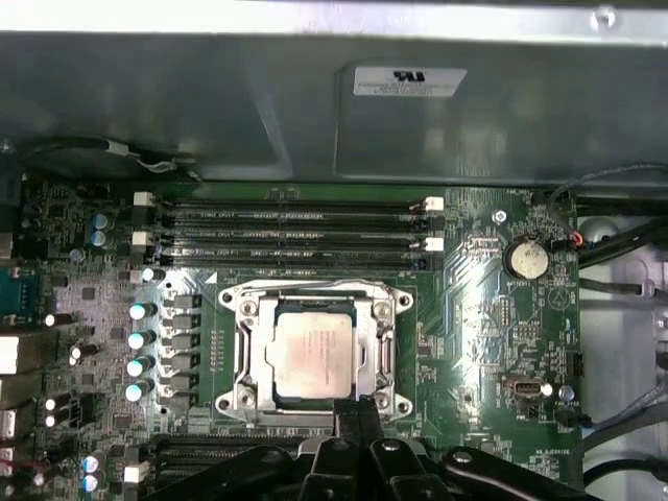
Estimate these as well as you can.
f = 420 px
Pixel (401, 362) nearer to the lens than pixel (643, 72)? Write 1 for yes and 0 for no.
0
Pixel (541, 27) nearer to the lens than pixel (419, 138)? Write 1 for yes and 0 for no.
1
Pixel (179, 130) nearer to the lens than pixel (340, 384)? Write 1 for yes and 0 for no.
1
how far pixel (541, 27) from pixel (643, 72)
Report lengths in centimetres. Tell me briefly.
~5.0cm
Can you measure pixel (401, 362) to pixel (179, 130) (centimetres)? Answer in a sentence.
My estimate is 15.4cm.
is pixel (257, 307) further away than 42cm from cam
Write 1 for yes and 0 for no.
0
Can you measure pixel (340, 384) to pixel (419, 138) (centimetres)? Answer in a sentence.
My estimate is 12.5cm.
